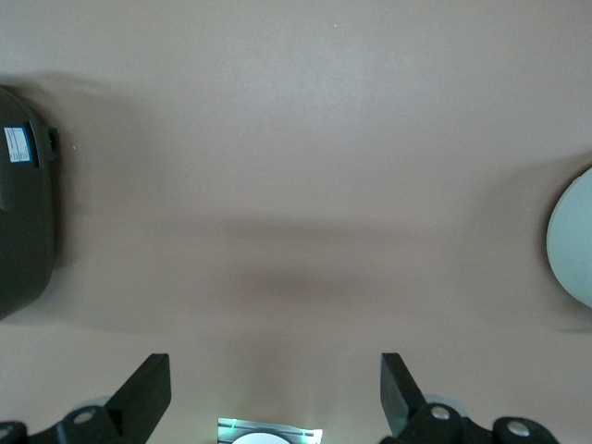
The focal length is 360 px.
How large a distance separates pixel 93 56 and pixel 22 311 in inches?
18.04

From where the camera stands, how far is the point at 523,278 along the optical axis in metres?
0.57

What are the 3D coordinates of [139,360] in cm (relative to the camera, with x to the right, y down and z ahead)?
(-28.8, 24.2, 64.3)

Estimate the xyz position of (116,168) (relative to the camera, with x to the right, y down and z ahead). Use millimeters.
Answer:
(-288, -90, 562)

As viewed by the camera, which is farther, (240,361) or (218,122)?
(240,361)

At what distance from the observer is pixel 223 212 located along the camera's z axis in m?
0.57

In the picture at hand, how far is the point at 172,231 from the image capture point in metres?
0.58

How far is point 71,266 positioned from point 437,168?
2.034 ft

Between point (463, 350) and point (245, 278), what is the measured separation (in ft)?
1.27

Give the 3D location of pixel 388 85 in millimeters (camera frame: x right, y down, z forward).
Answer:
(128, -201, 511)

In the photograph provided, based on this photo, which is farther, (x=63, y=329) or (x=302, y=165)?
(x=63, y=329)

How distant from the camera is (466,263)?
566 mm

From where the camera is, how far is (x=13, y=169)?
0.46 m

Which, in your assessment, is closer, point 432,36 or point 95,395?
point 432,36

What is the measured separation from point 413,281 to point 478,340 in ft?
0.51

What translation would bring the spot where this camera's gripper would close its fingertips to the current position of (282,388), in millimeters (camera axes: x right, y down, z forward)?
(-19, 230, 476)

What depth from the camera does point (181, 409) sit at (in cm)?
66.3

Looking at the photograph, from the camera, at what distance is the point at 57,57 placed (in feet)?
1.73

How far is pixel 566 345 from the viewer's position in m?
0.59

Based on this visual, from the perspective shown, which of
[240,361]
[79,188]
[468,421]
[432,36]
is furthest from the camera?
[240,361]

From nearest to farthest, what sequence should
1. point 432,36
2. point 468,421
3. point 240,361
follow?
point 468,421, point 432,36, point 240,361

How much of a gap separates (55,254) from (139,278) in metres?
0.15

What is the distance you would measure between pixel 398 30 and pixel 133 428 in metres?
0.54

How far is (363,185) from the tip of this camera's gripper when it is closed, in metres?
0.42

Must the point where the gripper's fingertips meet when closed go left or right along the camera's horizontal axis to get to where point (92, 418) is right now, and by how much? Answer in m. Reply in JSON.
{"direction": "left", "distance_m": 0.049}

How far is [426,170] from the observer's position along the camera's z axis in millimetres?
536

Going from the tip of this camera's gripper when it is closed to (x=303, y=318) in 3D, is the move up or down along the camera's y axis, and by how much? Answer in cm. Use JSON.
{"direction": "down", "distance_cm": 9.4}
